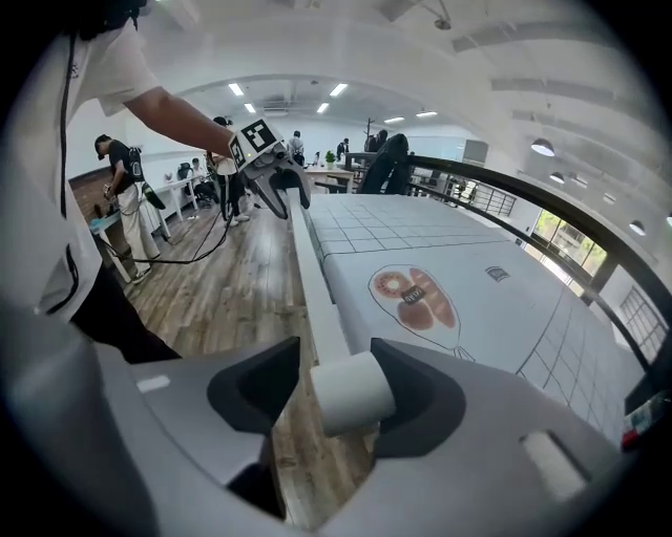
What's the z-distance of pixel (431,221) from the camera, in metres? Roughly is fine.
0.51 metres
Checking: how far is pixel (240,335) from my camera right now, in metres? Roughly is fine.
0.88 metres
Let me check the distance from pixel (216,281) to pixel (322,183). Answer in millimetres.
1250 millimetres
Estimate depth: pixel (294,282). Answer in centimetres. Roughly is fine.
130 centimetres
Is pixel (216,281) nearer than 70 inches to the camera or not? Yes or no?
Yes
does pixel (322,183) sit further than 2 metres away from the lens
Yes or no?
No
